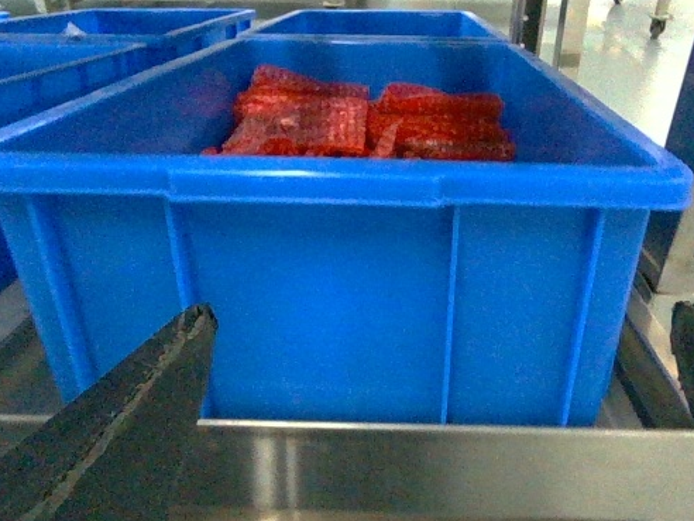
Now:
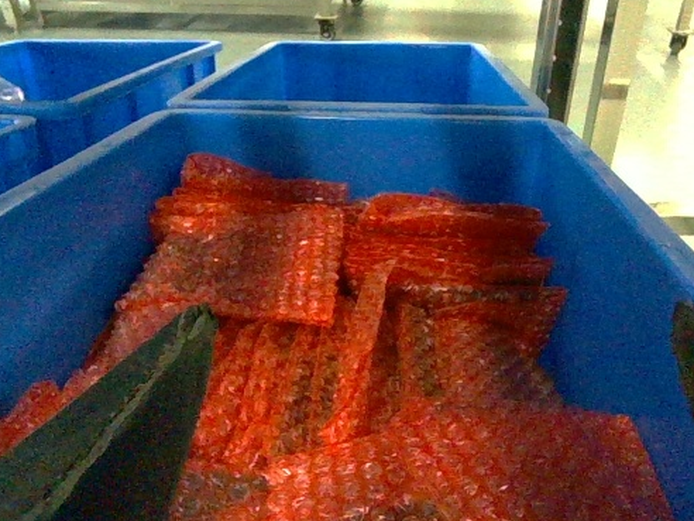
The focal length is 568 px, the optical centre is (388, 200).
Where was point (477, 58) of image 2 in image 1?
[466, 20]
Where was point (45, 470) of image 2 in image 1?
on the gripper
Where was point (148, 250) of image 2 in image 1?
[233, 125]
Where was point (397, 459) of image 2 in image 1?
hidden
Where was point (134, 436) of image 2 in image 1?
on the gripper
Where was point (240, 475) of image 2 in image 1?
hidden
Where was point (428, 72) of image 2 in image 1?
[426, 34]
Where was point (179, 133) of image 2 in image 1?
[247, 54]
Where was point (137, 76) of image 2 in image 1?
[202, 26]
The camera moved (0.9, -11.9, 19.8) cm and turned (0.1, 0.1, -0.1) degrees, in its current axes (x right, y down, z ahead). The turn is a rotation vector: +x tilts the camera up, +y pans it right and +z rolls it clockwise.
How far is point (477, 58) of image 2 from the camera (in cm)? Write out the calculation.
In image 1: (466, 20)
Lens distortion: small
Without the rotation = (466, 20) rotated by (-0.1, -0.1, 0.1) degrees = (465, 21)
Disparity in y = 21 - 58 = -37 px
Pixels from centre = 21 - 200 = -179 px
Depth = (focal length * move down - pixels from centre * move ahead) / disparity = (568 * (-11.9) - (-179) * 19.8) / (-37) = (-6759.2 - (-3544.2)) / (-37) = -3215 / (-37) = 86.9 cm
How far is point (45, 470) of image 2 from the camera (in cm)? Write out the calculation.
In image 1: it moves with the camera, so can't triangulate
Depth ~ 6.3 cm
